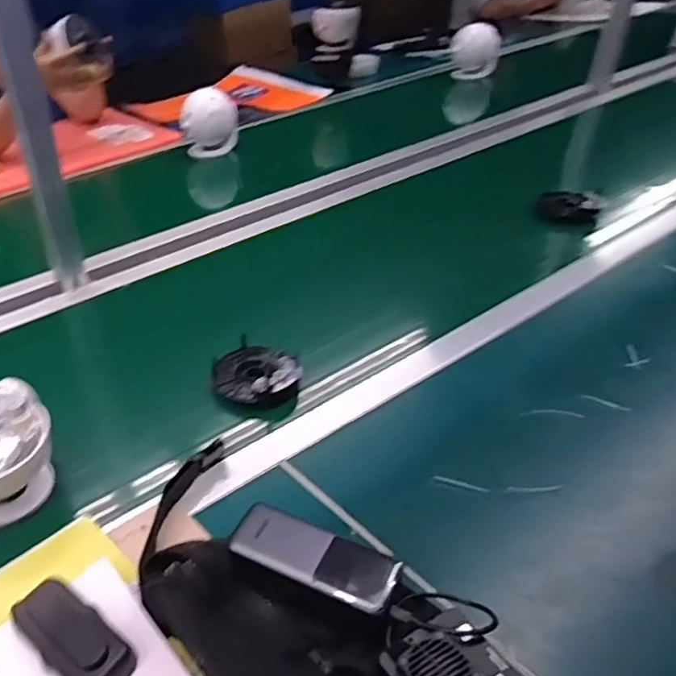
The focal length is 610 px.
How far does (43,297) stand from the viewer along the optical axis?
859 millimetres

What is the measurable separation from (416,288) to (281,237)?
1.584 ft

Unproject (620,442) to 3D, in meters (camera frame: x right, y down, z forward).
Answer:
(0.258, 0.104, 0.640)

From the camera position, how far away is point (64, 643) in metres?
0.404

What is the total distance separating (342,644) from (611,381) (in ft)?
1.545

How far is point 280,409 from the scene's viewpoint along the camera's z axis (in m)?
0.693

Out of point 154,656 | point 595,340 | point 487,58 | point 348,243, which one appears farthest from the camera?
point 348,243

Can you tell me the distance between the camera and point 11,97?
723mm

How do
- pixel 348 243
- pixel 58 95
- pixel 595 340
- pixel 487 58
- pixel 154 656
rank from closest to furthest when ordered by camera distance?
pixel 154 656 → pixel 595 340 → pixel 58 95 → pixel 487 58 → pixel 348 243

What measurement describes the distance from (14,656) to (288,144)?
1741 mm

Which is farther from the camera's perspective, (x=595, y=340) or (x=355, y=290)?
(x=355, y=290)

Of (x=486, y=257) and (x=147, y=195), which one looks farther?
(x=486, y=257)

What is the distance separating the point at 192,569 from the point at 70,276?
573 mm

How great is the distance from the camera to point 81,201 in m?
1.577

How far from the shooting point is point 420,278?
81.28 inches

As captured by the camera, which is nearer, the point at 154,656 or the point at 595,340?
the point at 154,656

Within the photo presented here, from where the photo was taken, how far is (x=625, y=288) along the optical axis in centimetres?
91.4

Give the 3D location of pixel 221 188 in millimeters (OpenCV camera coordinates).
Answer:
(-287, -347, 1431)

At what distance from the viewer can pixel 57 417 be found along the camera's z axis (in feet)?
3.165

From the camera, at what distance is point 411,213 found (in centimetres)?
204.7

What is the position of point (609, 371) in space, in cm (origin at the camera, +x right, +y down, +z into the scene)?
(29.6, 4.2, 76.9)

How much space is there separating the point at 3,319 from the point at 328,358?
1.501 meters

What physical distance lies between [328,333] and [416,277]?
14.23 inches
